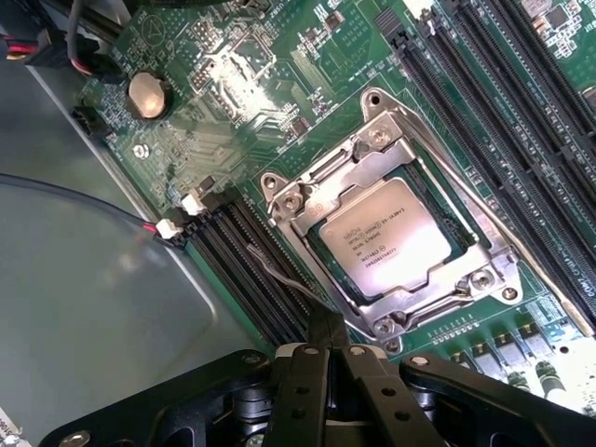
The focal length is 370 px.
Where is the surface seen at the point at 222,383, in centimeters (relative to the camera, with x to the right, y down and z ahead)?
(-1.9, 3.9, 9.1)

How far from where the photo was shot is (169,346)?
160 millimetres

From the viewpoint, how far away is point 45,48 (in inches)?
5.72

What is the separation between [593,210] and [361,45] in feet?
0.334

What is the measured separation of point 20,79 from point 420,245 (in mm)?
200

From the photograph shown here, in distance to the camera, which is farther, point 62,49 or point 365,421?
point 62,49

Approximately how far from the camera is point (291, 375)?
3.65 inches

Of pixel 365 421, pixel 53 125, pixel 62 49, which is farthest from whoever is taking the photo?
pixel 53 125

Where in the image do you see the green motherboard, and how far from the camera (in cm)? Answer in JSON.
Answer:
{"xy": [234, 140], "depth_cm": 16.7}

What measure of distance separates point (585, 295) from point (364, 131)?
10.4 centimetres

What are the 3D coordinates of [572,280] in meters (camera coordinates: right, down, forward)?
(0.103, 0.020, 0.135)

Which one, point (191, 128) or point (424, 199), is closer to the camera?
point (424, 199)

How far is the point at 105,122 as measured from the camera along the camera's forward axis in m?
0.187

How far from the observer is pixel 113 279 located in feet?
0.511

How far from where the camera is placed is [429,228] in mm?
144

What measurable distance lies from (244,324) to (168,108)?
115 mm

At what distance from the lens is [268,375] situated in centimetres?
10.3

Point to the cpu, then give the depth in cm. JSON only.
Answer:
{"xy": [391, 237], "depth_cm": 14.9}

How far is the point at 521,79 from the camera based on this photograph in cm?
12.3
